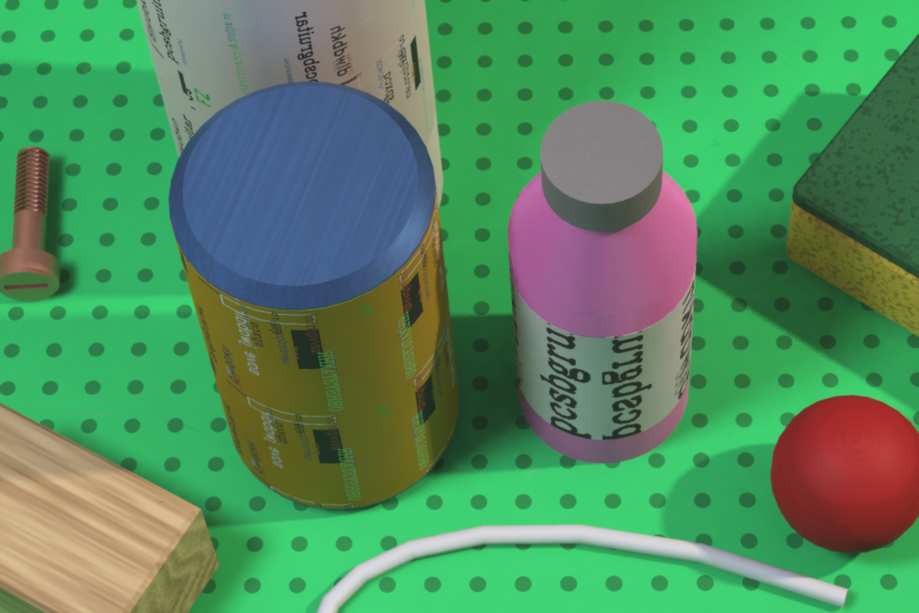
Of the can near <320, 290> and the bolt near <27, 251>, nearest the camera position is the can.
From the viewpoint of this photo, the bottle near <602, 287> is 64.8 cm away.
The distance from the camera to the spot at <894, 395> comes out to 73.4 cm.
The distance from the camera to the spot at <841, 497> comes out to 67.9 cm.
